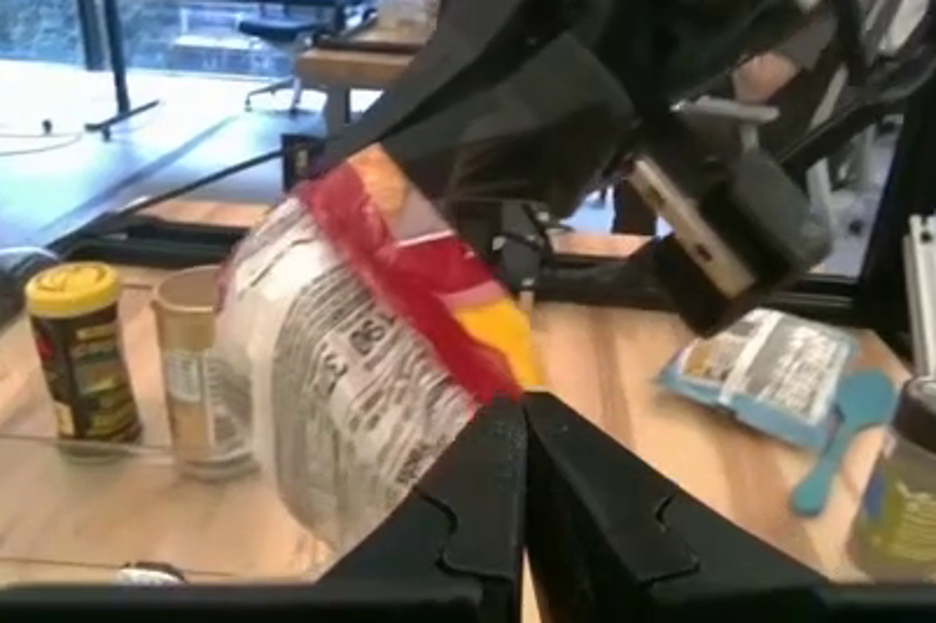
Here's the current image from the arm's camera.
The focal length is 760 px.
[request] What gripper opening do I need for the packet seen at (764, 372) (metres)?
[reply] Something like 0.095 metres.
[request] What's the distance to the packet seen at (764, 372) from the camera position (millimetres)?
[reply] It's 515 millimetres away.
